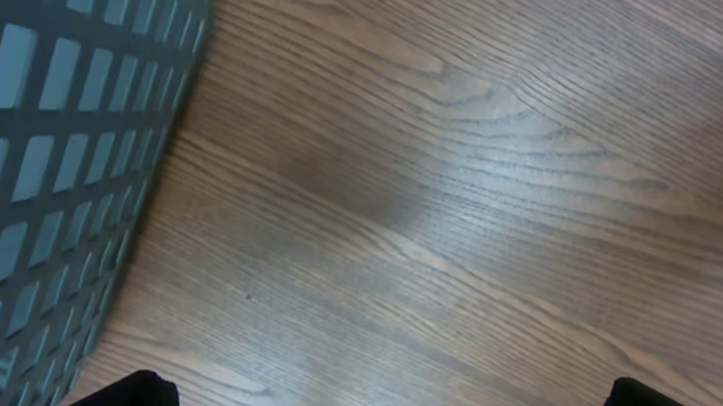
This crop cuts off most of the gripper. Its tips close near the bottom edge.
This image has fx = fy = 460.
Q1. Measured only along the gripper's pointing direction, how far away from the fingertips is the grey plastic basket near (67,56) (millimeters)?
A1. Roughly 101 mm ahead of the tips.

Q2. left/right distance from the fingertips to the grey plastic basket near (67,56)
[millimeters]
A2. About 113 mm to the left.

